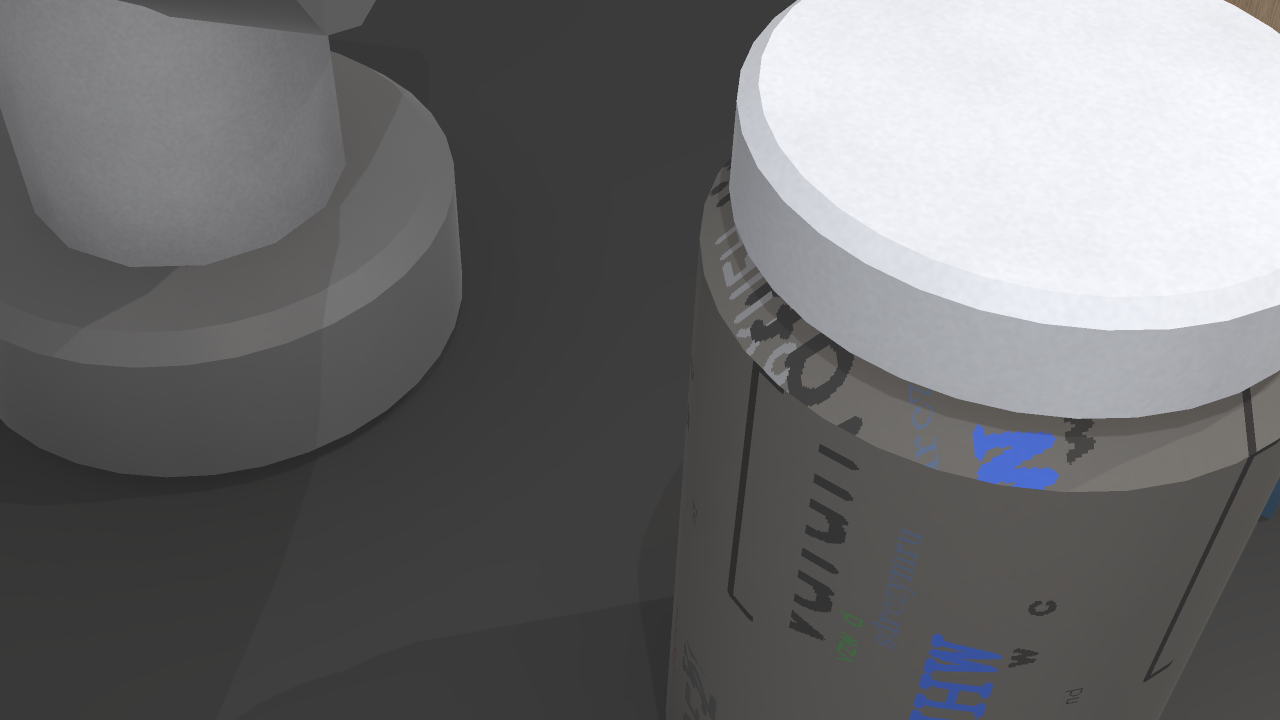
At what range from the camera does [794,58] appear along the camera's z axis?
0.15 meters

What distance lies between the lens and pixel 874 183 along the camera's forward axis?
0.452 feet

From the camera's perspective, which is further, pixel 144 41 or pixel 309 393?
pixel 309 393

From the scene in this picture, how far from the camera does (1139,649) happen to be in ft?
0.53

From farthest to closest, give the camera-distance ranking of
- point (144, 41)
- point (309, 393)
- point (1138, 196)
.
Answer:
point (309, 393)
point (144, 41)
point (1138, 196)

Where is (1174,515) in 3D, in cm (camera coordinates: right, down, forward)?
(5.1, 1.5, 14.3)

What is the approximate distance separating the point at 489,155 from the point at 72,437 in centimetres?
11.6

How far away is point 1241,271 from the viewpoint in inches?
5.13

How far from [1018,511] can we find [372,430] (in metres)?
0.16

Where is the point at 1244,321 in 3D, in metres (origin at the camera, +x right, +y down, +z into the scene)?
(0.052, -0.003, 0.130)

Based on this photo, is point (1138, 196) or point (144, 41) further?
point (144, 41)

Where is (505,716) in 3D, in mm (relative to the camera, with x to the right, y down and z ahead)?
(-21, 55, 234)

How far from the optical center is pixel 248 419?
255mm

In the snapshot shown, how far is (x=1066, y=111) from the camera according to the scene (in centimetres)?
14.7

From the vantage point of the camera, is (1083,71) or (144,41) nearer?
(1083,71)

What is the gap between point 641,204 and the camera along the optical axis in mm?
325

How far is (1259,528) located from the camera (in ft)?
0.87

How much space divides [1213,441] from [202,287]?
0.17 meters

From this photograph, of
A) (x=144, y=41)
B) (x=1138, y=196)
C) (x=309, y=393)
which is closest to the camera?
(x=1138, y=196)

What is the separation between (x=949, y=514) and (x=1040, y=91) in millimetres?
43

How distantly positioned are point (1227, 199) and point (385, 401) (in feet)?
0.56

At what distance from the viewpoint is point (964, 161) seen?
14.0 centimetres
